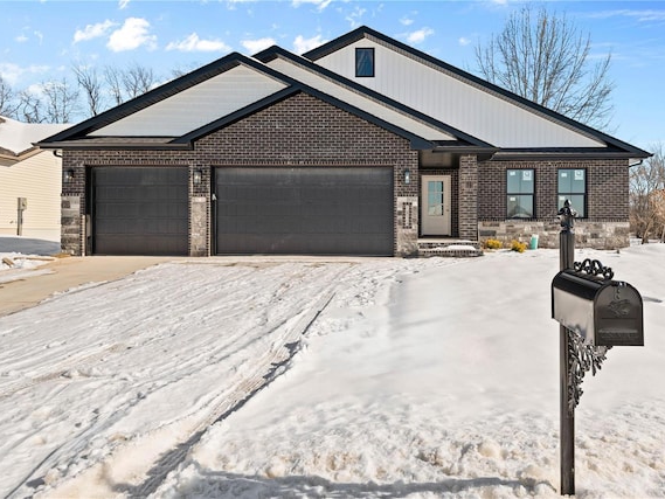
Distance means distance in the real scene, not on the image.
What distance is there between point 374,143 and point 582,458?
40.1 ft

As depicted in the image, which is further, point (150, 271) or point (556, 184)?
point (556, 184)

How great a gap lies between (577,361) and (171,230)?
13.9 metres

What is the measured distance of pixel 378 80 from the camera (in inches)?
757

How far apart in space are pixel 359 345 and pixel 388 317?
47.5 inches

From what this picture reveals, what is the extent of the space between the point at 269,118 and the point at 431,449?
41.7 ft

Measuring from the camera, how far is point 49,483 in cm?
287

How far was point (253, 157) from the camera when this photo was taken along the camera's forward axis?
47.3ft

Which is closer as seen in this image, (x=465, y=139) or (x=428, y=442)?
(x=428, y=442)

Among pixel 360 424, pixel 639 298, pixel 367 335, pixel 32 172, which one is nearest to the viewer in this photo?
pixel 639 298

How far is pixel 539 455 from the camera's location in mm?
2852

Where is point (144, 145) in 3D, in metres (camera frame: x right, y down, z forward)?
(-5.60, -3.10, 14.57)

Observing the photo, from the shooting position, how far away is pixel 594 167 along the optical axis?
1722cm

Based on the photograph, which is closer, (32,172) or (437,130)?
(437,130)

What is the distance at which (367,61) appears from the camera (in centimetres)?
1932

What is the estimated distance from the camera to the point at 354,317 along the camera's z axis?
21.3 feet

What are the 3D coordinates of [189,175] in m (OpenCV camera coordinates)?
(-4.25, -2.19, 14.58)

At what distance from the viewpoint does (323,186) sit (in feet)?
48.1

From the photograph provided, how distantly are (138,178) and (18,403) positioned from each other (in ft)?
38.9

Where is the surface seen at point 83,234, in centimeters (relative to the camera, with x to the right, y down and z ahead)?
(-750, -46, 1475)

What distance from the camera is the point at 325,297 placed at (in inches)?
316

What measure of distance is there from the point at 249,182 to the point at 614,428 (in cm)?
1273

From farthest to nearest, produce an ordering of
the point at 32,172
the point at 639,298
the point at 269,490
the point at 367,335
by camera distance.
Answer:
the point at 32,172 > the point at 367,335 > the point at 269,490 > the point at 639,298
